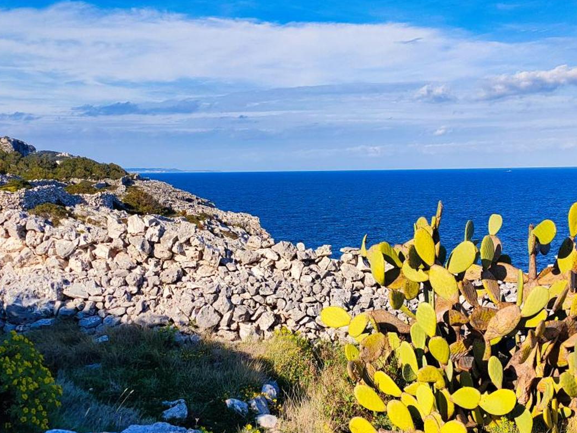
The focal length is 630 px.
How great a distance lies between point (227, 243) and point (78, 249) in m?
3.11

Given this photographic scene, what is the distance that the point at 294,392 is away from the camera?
9.09 metres

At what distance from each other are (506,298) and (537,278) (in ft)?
23.4

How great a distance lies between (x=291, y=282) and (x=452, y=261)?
5.89 meters

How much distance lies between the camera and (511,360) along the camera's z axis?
668cm

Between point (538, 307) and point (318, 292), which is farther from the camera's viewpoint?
point (318, 292)

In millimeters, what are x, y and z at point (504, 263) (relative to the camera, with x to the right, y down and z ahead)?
(2550, 563, 7317)

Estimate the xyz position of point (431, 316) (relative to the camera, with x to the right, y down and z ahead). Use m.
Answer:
(1.48, 1.03, 6.44)

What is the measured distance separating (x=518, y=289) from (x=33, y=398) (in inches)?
204

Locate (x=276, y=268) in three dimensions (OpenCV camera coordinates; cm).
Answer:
(-22, 109, 1301)

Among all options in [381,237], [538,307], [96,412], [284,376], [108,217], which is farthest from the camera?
[381,237]

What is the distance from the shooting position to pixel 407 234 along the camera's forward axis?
45.2 meters

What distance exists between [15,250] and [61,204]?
748 cm

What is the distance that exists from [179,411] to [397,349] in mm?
2861

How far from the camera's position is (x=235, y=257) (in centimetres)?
1330

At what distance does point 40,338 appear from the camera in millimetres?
10800

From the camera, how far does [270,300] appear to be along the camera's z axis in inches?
462

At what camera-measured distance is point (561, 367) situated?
6.82 m

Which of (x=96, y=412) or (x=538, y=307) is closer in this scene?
(x=538, y=307)

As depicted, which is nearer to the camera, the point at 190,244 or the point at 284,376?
the point at 284,376

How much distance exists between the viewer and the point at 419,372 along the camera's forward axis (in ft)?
21.5

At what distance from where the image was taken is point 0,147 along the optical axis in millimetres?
45430

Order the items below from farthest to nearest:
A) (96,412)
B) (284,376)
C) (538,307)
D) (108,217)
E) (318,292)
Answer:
1. (108,217)
2. (318,292)
3. (284,376)
4. (96,412)
5. (538,307)
